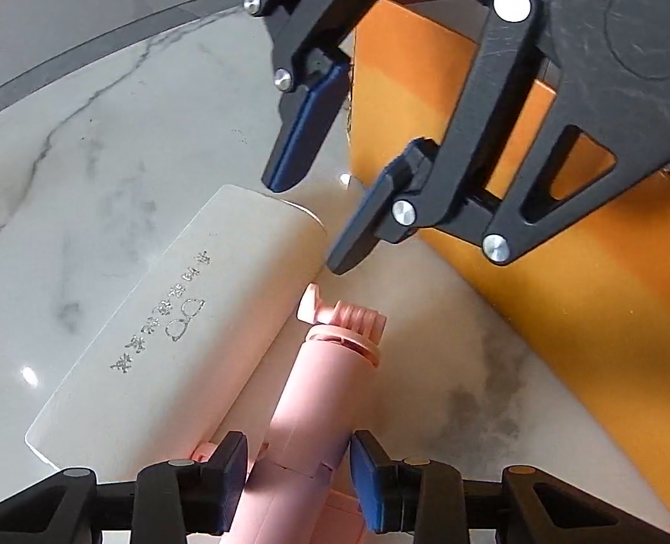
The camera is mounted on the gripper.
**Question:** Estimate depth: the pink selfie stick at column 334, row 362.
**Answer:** 15.9 cm

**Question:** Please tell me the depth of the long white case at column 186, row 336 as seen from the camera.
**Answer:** 18.0 cm

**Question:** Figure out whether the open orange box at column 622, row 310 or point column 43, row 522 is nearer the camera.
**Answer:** point column 43, row 522

